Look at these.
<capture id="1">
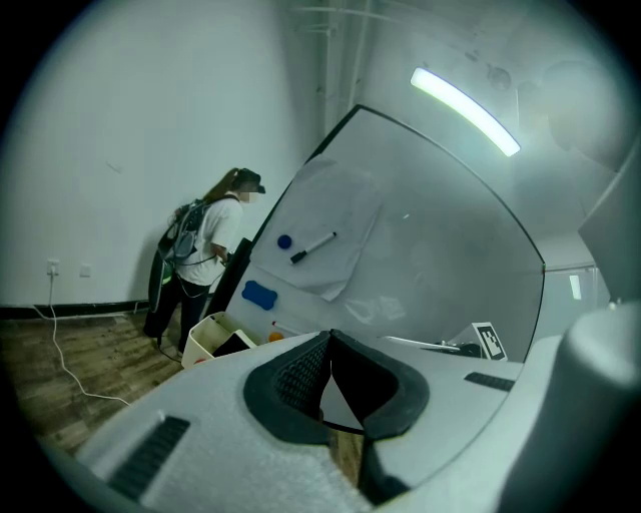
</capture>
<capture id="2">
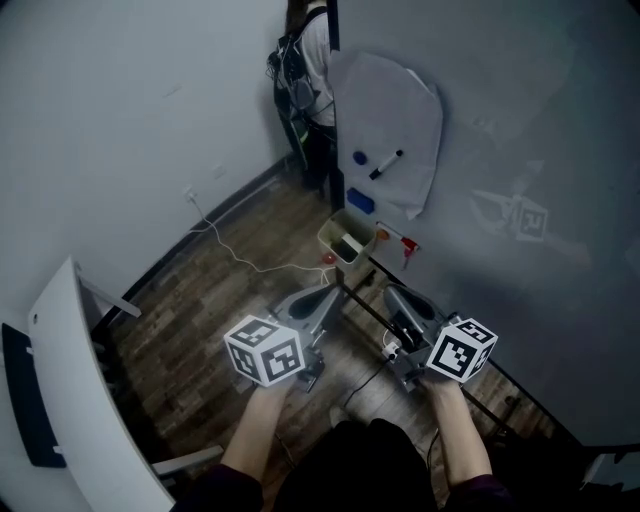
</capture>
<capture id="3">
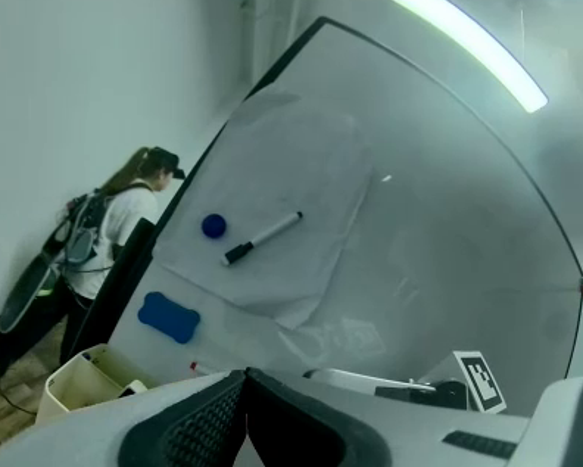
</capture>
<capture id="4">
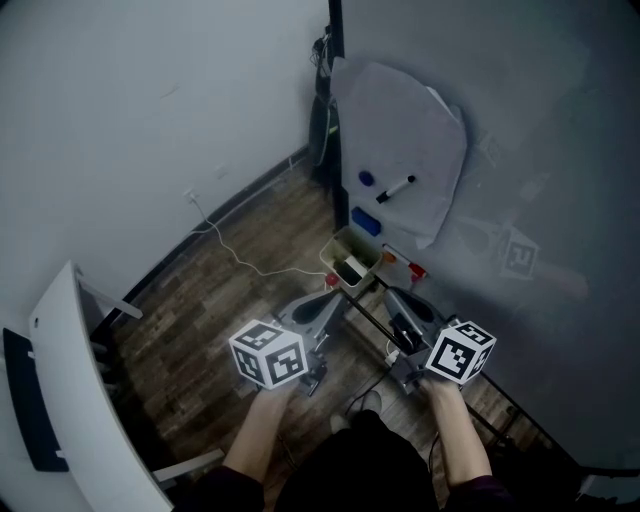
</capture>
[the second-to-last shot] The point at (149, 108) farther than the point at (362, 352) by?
Roughly 1088 mm.
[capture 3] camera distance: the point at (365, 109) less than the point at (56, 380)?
No.
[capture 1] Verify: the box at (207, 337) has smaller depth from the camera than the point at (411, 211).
Yes.
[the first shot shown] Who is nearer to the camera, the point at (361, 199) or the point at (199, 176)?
Should be the point at (361, 199).
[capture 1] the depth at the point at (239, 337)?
219 mm, roughly.
